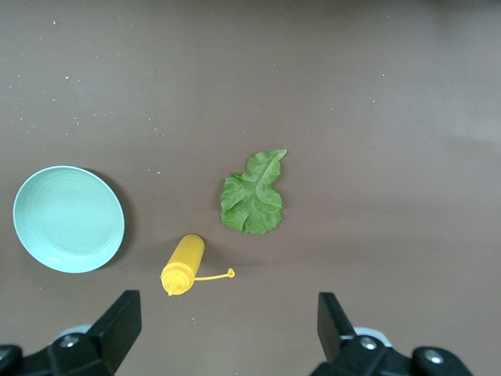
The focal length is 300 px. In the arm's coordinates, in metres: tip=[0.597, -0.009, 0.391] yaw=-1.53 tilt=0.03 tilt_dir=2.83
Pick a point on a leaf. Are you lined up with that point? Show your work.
Leaf: pixel (251, 204)
Going straight down, the gripper lands at: (246, 192)
Offset right in the image ≈ 0.008 m
Offset up in the image ≈ -0.023 m
Image right, in the arm's axes = (cos(yaw), sin(yaw)) = (cos(-1.53), sin(-1.53)) = (0.041, -0.999)
Image up, in the arm's axes = (-sin(yaw), cos(yaw)) = (0.999, 0.041)
Move = offset right × image right + offset up × image up = 0.008 × (0.041, -0.999) + (-0.023) × (0.999, 0.041) = (-0.023, -0.009) m
Goal = tip + move = (0.597, -0.009) + (-0.023, -0.009) = (0.574, -0.018) m
Distance to move = √((-0.023)² + (-0.009)²) = 0.025 m
Lined up (within 0.02 m)? 0.025 ≥ 0.02, so no
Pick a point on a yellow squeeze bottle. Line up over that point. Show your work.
Yellow squeeze bottle: pixel (178, 274)
Going straight down, the gripper lands at: (246, 192)
Offset right in the image ≈ -0.095 m
Offset up in the image ≈ -0.096 m
Image right, in the arm's axes = (cos(yaw), sin(yaw)) = (cos(-1.53), sin(-1.53)) = (0.041, -0.999)
Image up, in the arm's axes = (-sin(yaw), cos(yaw)) = (0.999, 0.041)
Move = offset right × image right + offset up × image up = -0.095 × (0.041, -0.999) + (-0.096) × (0.999, 0.041) = (-0.100, 0.091) m
Goal = tip + move = (0.597, -0.009) + (-0.100, 0.091) = (0.497, 0.082) m
Distance to move = √((-0.100)² + 0.091²) = 0.135 m
Already lined up (within 0.02 m)? 0.135 ≥ 0.02, so no
